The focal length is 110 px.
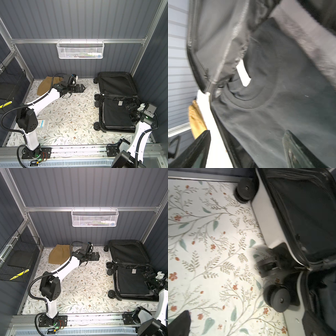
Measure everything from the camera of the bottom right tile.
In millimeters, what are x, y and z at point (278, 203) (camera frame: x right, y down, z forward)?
(66, -111, 284)

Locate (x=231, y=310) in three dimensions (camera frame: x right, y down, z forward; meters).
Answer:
(-0.050, 0.132, 0.276)

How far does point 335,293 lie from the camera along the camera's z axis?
1.083 ft

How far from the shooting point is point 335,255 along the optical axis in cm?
33.7

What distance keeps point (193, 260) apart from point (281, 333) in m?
0.296

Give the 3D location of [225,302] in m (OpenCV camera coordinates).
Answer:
(-0.065, 0.115, 0.273)

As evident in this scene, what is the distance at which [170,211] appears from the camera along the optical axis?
268mm

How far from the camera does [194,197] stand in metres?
0.305

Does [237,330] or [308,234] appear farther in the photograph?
[308,234]

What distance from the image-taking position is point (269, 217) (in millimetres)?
315

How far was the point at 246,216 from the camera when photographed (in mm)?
368

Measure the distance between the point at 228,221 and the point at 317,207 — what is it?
1.059 feet

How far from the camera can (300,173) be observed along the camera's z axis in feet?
1.381

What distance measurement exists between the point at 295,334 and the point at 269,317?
7.0 centimetres

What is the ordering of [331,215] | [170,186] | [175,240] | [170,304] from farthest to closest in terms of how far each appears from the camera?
[331,215], [170,186], [175,240], [170,304]

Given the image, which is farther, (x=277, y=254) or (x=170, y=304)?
(x=277, y=254)

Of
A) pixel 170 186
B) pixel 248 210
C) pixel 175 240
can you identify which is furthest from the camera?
pixel 248 210

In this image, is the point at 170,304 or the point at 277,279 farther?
the point at 277,279

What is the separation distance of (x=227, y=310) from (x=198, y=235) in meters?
0.186

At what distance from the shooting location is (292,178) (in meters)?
0.408

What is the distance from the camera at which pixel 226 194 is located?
356 millimetres

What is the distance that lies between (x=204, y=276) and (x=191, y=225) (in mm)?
128

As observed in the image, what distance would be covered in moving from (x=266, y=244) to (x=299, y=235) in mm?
94
